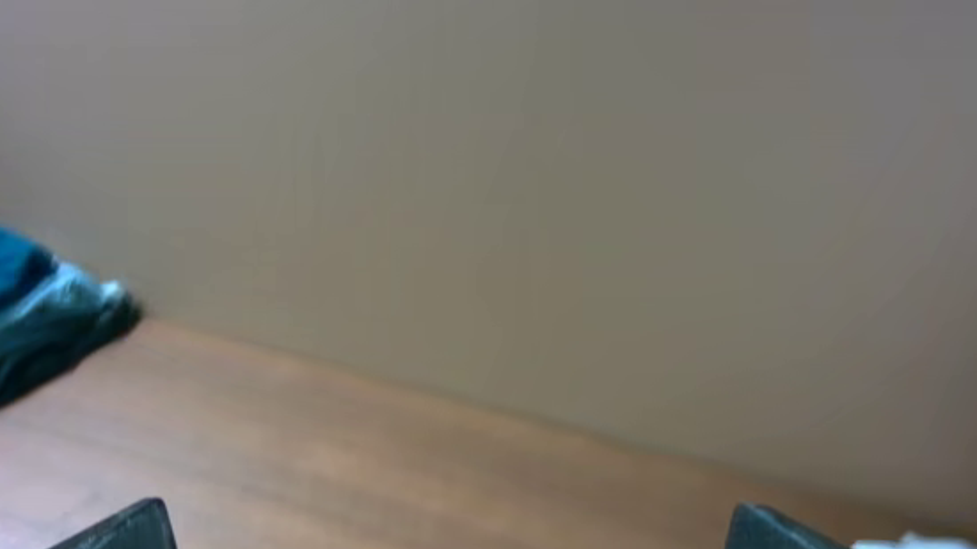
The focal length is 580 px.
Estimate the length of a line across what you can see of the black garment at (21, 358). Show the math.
Physical size ≈ 7.4 cm
Edges: (8, 328), (35, 388)
Apparent size = √((35 - 8)² + (388 - 328)²) = 66 px
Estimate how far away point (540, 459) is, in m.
0.610
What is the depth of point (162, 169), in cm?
66.2
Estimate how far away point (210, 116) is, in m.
0.612
